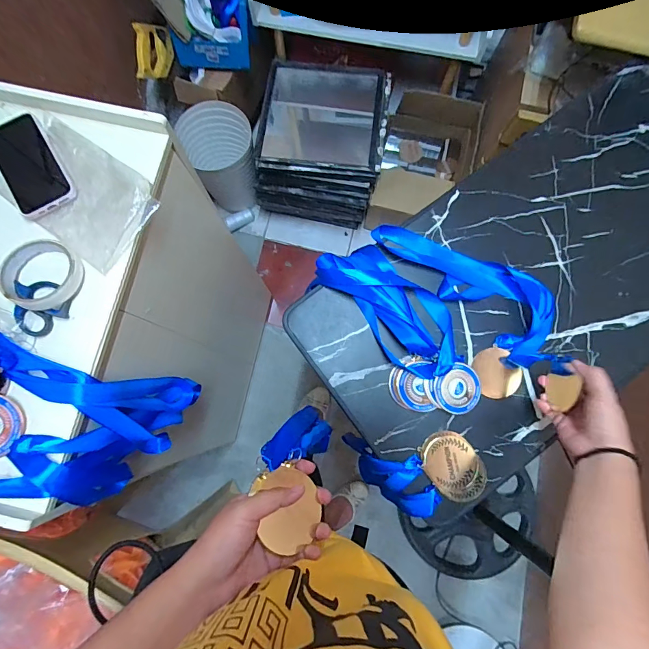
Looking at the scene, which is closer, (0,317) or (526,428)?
(0,317)

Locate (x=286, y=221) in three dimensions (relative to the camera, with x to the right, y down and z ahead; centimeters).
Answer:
(-13.5, -36.6, 138.7)

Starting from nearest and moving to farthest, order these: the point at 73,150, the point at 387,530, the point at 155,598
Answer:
1. the point at 155,598
2. the point at 73,150
3. the point at 387,530

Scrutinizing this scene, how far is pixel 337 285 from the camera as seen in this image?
0.61m

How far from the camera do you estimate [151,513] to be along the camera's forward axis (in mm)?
1155

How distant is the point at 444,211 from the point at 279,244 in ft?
2.66

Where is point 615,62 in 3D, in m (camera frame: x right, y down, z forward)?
(0.586, -0.526, 0.786)

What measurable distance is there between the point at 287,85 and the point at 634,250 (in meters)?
1.05

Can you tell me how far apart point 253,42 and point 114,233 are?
90.4 centimetres

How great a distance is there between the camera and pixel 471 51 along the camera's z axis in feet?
3.42

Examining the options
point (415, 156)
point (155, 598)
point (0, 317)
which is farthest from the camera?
point (415, 156)

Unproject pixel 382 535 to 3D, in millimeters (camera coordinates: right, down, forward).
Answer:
(174, 636, 1177)

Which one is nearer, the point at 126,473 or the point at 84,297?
the point at 84,297

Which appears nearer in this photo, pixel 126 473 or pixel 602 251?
pixel 126 473

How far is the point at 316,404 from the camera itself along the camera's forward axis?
1.24m

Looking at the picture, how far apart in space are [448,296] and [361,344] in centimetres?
15.5

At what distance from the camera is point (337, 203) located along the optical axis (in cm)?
122.0

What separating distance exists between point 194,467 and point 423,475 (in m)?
0.88

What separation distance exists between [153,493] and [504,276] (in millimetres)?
1136

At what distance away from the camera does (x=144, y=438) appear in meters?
0.57

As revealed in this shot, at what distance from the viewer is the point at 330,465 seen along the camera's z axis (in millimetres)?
1242

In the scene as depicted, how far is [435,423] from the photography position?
0.58 metres

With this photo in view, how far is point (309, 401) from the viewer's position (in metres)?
1.23
